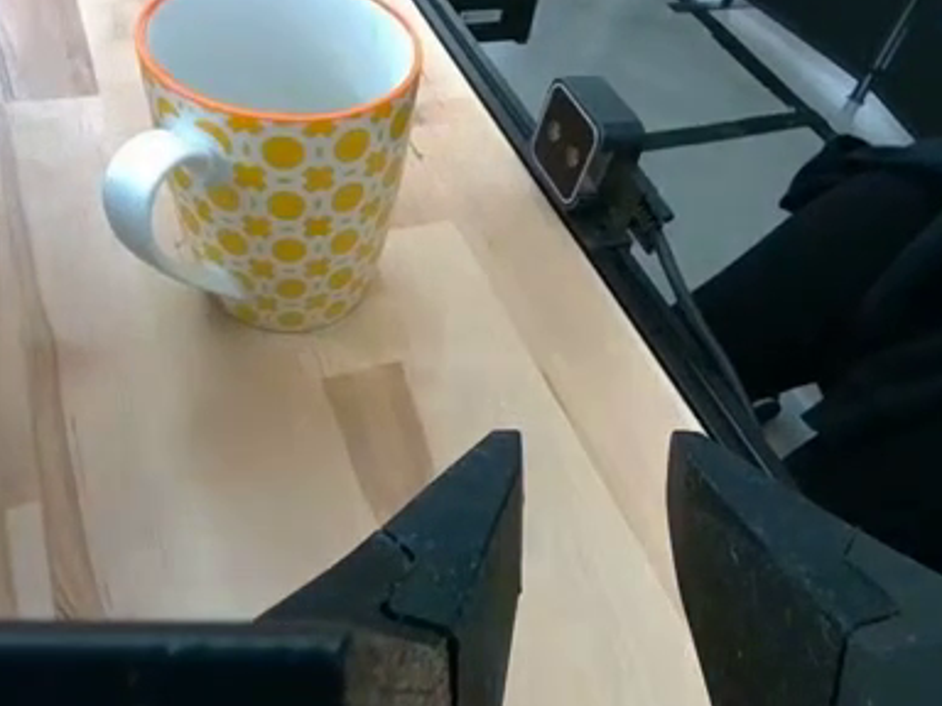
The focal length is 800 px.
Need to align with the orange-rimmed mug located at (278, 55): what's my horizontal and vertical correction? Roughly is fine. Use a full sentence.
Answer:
The in-plane displacement between the gripper axis and the orange-rimmed mug amounts to 10 centimeters left and 5 centimeters up.
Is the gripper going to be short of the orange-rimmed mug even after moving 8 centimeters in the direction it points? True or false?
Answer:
true
